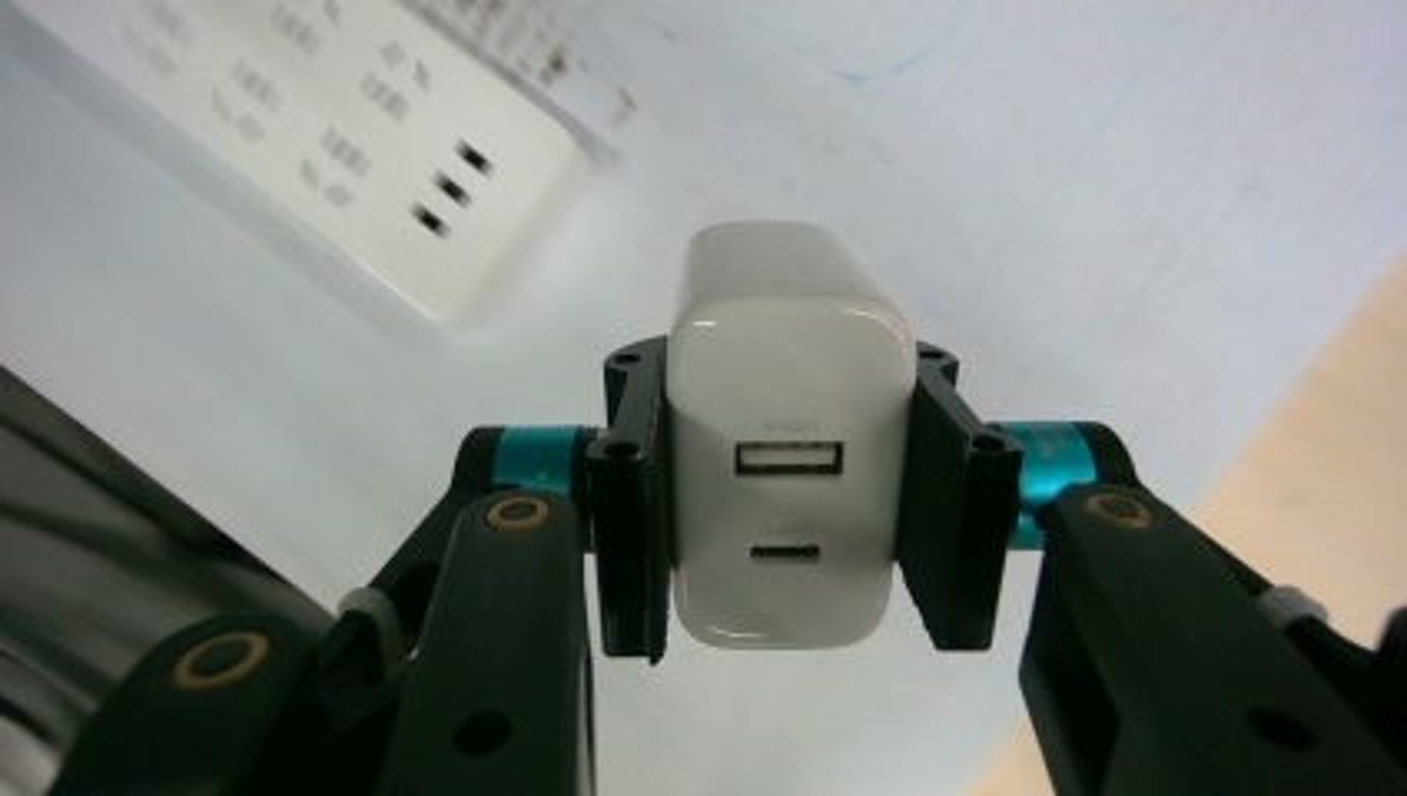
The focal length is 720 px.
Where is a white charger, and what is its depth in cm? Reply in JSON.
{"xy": [788, 373], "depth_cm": 9.4}
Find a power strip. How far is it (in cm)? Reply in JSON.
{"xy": [389, 140], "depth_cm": 26.1}
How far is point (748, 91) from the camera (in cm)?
28.1
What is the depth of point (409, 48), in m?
0.259
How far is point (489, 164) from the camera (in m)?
0.259
